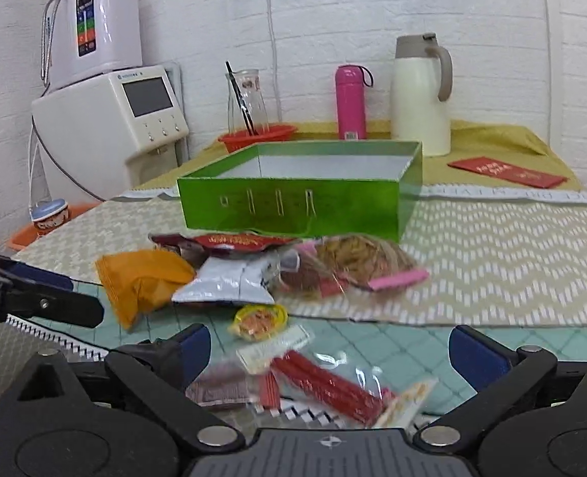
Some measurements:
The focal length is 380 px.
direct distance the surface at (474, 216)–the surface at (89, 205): 37.0 inches
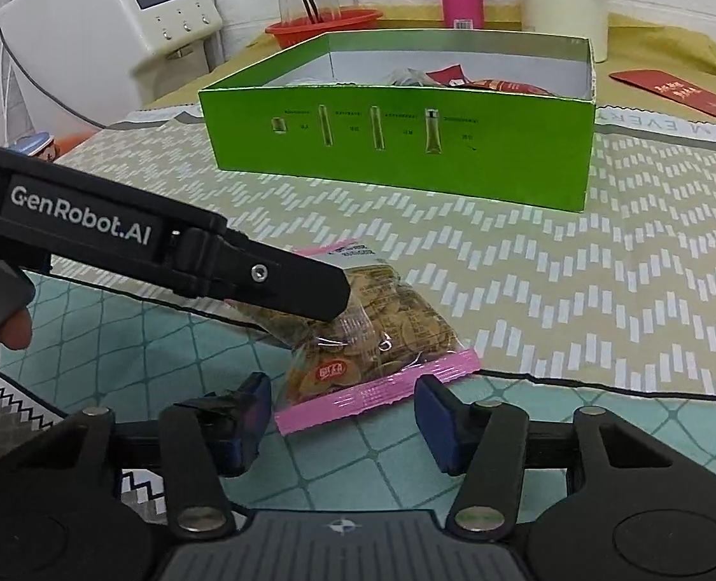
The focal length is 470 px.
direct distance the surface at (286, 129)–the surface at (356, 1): 22.1 inches
